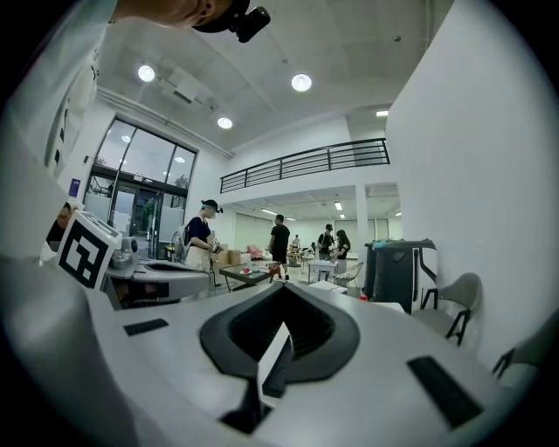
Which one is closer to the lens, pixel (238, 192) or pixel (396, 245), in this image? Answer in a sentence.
It looks like pixel (396, 245) is nearer.
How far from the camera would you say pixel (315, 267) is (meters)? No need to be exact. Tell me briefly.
Depth: 3.2 metres.
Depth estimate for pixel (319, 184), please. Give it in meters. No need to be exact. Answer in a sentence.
Its depth is about 3.3 metres.
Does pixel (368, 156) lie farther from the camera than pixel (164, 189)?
no
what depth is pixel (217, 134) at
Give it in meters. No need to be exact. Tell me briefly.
Looks like 4.8 metres.
